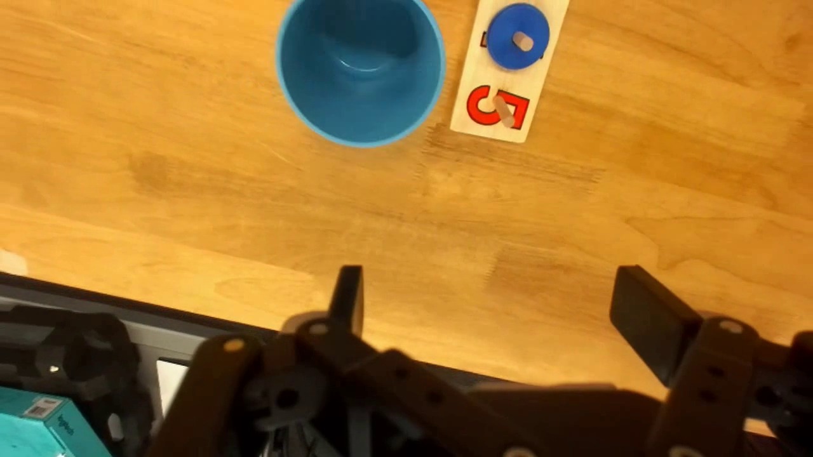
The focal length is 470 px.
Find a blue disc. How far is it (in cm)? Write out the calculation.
Location: (507, 54)
Opposite edges: (486, 36), (549, 36)
Size in pixels = 549 − 486 = 63 px
True size ≈ 3.8 cm
Depth = focal length × true size ÷ size in pixels = 470 × 3.8 ÷ 63 = 28.3 cm
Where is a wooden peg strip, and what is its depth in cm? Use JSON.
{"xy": [488, 124], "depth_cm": 32.2}
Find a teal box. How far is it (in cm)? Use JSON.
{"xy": [47, 421], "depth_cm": 71.9}
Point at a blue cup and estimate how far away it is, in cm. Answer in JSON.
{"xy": [365, 108], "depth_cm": 29.4}
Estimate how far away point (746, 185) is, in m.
0.347
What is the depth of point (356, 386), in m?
0.091
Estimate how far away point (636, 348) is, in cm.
14.7
